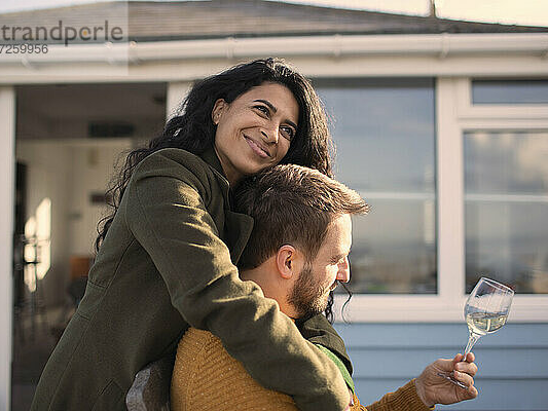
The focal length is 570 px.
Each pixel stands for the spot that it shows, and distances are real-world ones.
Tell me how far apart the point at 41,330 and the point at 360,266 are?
12.8 ft

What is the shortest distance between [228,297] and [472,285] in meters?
3.02

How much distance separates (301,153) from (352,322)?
7.30 feet

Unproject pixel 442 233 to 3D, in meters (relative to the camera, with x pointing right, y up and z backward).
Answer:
(1.08, -0.18, -3.62)

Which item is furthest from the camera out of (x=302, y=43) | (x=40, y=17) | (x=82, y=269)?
(x=82, y=269)

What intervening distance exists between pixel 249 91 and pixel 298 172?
1.14 ft

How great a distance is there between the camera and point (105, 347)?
1.21m

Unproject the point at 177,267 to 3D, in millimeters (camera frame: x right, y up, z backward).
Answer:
(-174, -112, -1023)

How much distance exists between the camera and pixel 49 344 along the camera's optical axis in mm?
5801

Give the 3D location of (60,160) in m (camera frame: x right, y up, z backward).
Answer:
(-3.43, 0.72, -9.15)

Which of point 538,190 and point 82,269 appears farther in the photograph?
point 82,269

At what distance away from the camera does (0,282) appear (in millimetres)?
3913

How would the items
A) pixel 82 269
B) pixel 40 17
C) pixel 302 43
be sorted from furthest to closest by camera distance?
pixel 82 269 > pixel 40 17 > pixel 302 43

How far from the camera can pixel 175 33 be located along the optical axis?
3.81m

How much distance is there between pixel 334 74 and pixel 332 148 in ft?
6.28

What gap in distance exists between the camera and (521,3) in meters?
3.67

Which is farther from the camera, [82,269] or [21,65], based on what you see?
[82,269]

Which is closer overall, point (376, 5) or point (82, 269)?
point (376, 5)

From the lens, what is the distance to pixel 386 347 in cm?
359

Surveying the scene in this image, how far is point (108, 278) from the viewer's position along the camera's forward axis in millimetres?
1232

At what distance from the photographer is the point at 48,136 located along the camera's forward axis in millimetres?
7062

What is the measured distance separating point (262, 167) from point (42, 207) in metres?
7.94

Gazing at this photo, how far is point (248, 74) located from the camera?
1.56m
